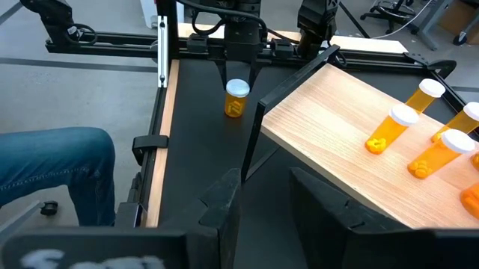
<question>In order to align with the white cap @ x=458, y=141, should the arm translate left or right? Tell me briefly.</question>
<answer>Right, no doubt.</answer>
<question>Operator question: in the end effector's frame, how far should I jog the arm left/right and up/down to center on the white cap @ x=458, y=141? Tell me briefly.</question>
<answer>Move the gripper 20.0 centimeters right and 3.1 centimeters down.</answer>
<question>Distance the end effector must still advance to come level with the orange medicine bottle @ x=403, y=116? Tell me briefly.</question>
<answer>Around 14.6 centimeters to go.</answer>
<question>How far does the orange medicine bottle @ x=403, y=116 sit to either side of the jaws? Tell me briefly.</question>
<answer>Something like 15.8 centimeters right.</answer>
